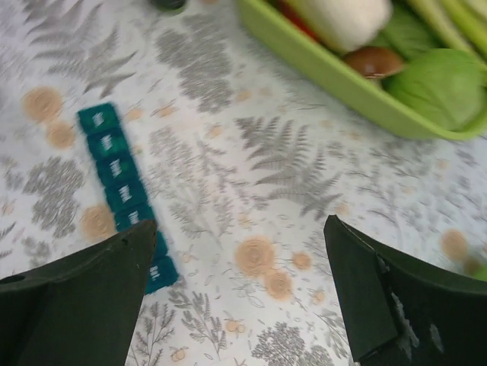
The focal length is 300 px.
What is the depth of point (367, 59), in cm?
33.0
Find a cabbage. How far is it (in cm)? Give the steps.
Position in the image: (440, 84)
Edge pixels: (422, 115), (463, 51)
Span in pixels = sqrt((463 - 422)^2 + (115 - 51)^2) = 76 px
True span ≈ 7.8 cm
Depth = focal length * true span / span in pixels = 300 * 7.8 / 76 = 30.8 cm
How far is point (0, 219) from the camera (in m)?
0.302
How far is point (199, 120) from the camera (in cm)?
35.2
